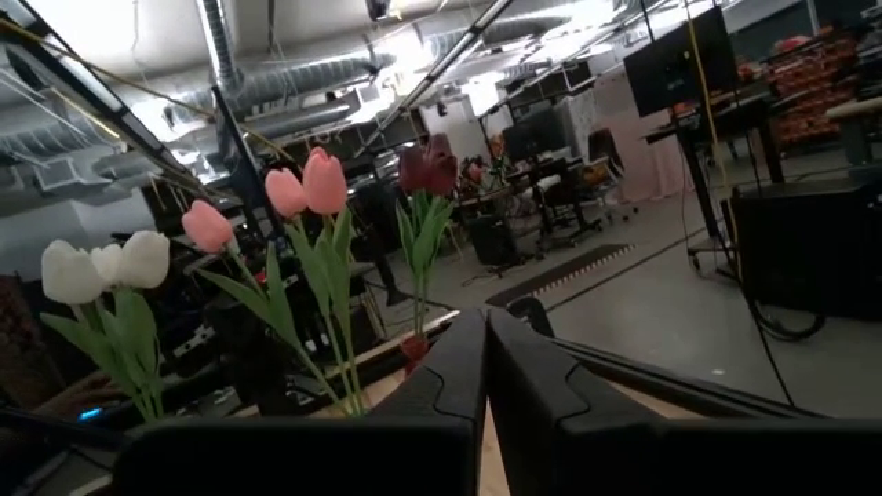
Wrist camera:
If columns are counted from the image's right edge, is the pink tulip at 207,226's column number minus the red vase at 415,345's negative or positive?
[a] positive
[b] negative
a
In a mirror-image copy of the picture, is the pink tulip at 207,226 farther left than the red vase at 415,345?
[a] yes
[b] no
b
